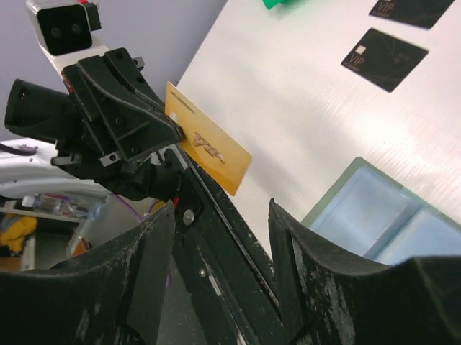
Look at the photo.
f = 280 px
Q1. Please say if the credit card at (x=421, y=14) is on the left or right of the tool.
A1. Right, that's it.

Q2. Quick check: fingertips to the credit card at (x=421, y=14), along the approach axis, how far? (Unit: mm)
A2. Roughly 249 mm.

